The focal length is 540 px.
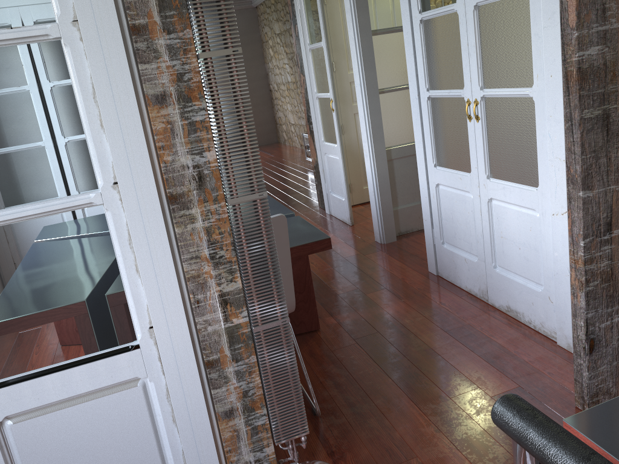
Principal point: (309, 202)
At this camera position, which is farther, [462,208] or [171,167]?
[462,208]

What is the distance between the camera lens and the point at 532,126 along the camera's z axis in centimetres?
237

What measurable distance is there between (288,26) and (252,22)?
197cm

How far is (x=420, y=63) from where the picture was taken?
3.10 m

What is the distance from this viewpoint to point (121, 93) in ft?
4.53

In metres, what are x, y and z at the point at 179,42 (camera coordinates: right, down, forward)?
(-0.34, -0.42, 1.39)

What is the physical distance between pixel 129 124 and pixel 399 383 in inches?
65.7

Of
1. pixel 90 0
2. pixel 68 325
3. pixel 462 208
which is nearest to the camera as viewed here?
pixel 90 0

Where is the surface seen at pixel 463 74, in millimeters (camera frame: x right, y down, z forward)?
(788, -654, 2732)

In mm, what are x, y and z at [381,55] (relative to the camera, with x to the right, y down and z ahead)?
(544, -1102, 4032)

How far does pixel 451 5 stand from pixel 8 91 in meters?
2.15

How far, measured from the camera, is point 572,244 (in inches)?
74.7

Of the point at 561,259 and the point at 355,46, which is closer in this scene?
the point at 561,259

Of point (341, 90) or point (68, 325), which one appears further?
point (341, 90)

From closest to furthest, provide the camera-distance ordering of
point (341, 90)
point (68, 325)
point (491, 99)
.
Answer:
point (68, 325) → point (491, 99) → point (341, 90)

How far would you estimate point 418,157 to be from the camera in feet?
11.0

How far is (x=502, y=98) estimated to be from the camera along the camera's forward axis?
99.3 inches

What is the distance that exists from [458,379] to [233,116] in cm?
158

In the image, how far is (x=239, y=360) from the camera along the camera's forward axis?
1.61 meters

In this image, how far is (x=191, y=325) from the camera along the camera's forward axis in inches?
61.8

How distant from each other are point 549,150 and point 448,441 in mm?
1248

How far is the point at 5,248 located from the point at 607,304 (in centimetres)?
196

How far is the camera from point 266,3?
10.1 m
